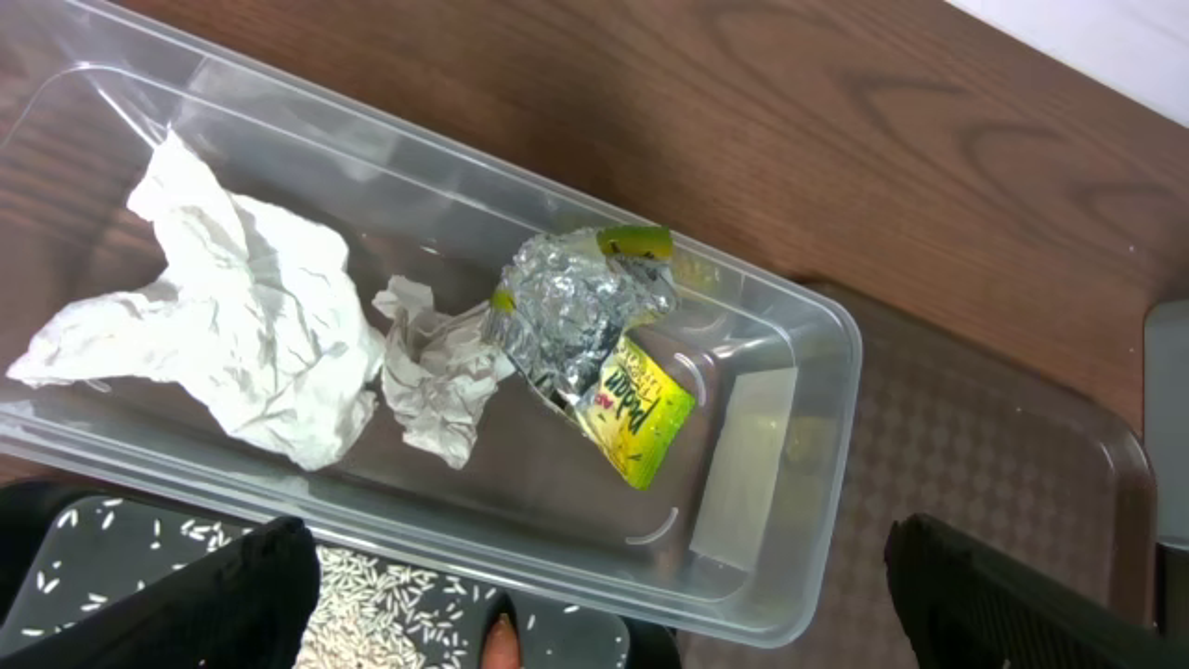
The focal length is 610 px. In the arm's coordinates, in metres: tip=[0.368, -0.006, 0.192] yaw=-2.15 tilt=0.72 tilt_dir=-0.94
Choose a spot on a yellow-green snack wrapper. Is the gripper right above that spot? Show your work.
Yellow-green snack wrapper: at (634, 409)
Going straight down, the gripper lands at: (467, 489)
Offset right in the image ≈ 0.077 m
Offset up in the image ≈ 0.040 m
Image right, in the arm's axes = (cos(yaw), sin(yaw)) = (cos(-2.15), sin(-2.15)) = (-0.547, -0.837)
Image up, in the arm's axes = (-sin(yaw), cos(yaw)) = (0.837, -0.547)
Move = offset right × image right + offset up × image up = 0.077 × (-0.547, -0.837) + 0.040 × (0.837, -0.547) = (-0.009, -0.086) m
Goal = tip + move = (0.368, -0.006) + (-0.009, -0.086) = (0.359, -0.092) m
Length of the move = √((-0.009)² + (-0.086)²) = 0.086 m
Lined up (within 0.02 m)? 0.086 ≥ 0.02, so no
